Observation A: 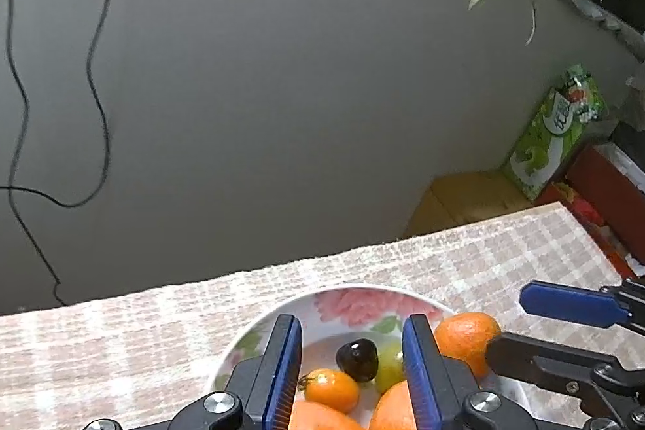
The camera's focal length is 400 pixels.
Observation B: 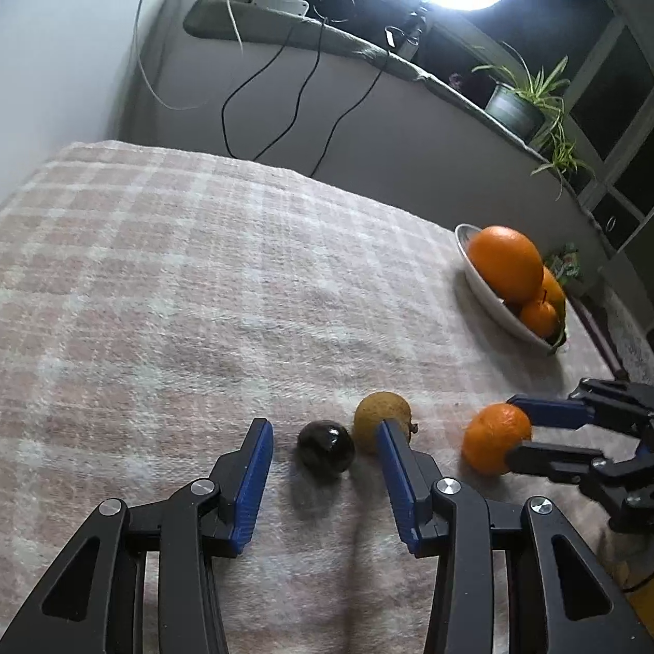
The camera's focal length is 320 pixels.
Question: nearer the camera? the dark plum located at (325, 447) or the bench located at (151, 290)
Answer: dark plum

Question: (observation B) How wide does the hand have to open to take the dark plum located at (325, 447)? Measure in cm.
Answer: 2.4

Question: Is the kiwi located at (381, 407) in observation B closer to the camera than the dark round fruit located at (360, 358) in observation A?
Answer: yes

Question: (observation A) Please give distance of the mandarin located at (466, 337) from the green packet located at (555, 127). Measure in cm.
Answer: 73.7

